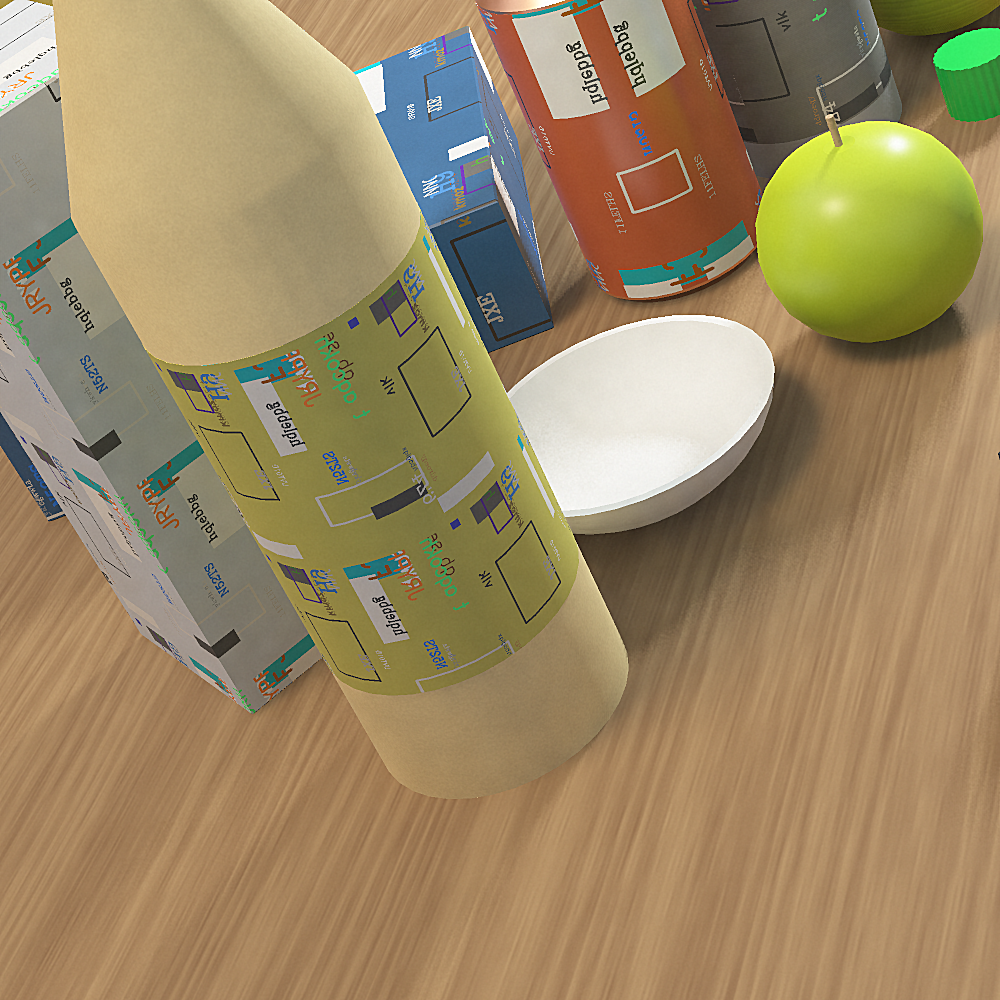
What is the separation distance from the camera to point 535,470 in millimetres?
573

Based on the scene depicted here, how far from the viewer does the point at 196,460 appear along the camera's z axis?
2.053 ft

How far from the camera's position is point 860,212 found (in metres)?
0.648

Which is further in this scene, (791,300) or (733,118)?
(733,118)

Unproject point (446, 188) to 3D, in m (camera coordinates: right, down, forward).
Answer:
(-0.019, -0.109, 0.765)

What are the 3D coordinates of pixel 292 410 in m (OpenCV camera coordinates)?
(-0.049, -0.021, 0.520)

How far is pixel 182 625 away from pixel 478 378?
0.158 m

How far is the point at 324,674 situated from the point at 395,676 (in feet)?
0.322

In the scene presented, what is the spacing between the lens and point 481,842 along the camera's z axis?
579 millimetres

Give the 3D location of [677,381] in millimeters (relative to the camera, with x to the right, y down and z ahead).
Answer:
(57, -38, 699)

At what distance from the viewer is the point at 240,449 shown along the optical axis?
53.3 centimetres

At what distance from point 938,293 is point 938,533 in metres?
0.090

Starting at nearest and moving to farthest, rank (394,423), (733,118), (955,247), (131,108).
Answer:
(131,108) → (394,423) → (955,247) → (733,118)

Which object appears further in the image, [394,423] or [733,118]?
[733,118]

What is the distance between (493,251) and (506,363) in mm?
40

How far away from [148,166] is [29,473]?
1.050ft

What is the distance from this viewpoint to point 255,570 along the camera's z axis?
2.125 feet

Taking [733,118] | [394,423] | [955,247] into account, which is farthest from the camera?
[733,118]

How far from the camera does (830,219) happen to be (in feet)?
2.136

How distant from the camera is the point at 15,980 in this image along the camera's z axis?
0.608m

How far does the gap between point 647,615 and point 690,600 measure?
0.013 meters

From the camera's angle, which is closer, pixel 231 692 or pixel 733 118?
pixel 231 692

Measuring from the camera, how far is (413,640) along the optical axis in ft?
1.841
